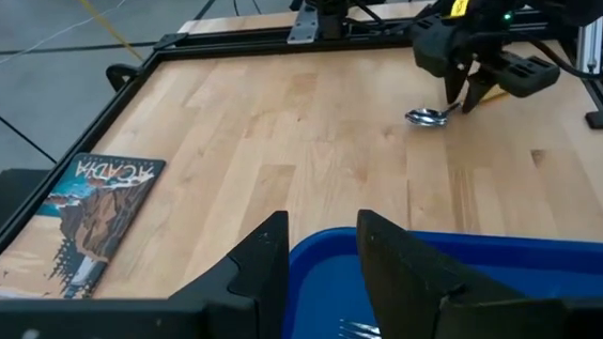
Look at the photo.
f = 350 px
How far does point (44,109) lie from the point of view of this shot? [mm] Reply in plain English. In camera coordinates, point (44,109) has a depth of 2413 millimetres.
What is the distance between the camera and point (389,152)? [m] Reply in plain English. In camera coordinates, point (389,152) has a depth of 0.454 metres.
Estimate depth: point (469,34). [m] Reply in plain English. Point (469,34) lies at roughly 0.381 metres from the camera.
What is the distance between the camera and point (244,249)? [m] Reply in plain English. Point (244,249) has a depth from the camera of 0.077 metres.
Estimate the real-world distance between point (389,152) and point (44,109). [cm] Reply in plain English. Measured point to point, point (389,152) and point (44,109) are 280.8 centimetres apart.
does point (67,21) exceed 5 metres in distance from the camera No
